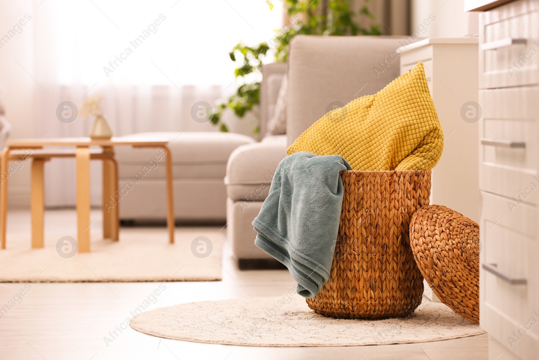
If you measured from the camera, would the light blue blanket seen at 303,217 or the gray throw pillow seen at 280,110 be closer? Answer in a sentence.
In this photo, of the light blue blanket seen at 303,217 and the gray throw pillow seen at 280,110, the one closer to the camera is the light blue blanket.

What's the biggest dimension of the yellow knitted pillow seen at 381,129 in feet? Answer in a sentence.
Lengthwise, the yellow knitted pillow seen at 381,129 comes in at around 1.4 feet.

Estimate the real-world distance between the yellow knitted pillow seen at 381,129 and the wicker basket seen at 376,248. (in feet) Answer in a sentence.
From the yellow knitted pillow seen at 381,129 to the wicker basket seen at 376,248 it is 1.1 feet.

